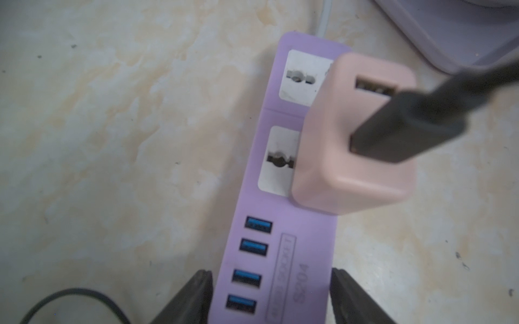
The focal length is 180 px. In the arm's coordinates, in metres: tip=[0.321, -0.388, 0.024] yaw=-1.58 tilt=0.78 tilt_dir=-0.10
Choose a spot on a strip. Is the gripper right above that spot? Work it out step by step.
Strip: at (308, 246)
Going straight down, the gripper lands at: (262, 268)
Gap right in the image ~ 0.019 m
Gap up in the image ~ 0.011 m
Image right, in the arm's axes = (cos(yaw), sin(yaw)) = (cos(-1.58), sin(-1.58)) = (-0.009, -1.000)
Image up, in the arm's axes = (-sin(yaw), cos(yaw)) = (1.000, -0.009)
Move = gap right * image right + gap up * image up = 0.019 * (-0.009, -1.000) + 0.011 * (1.000, -0.009) = (0.011, -0.019) m
Goal = tip + move = (0.321, -0.388) + (0.011, -0.019) = (0.332, -0.407) m
Length of the move = sqrt(0.011**2 + (-0.019)**2) = 0.022 m
Lined up (within 0.02 m)? 0.022 >= 0.02, so no
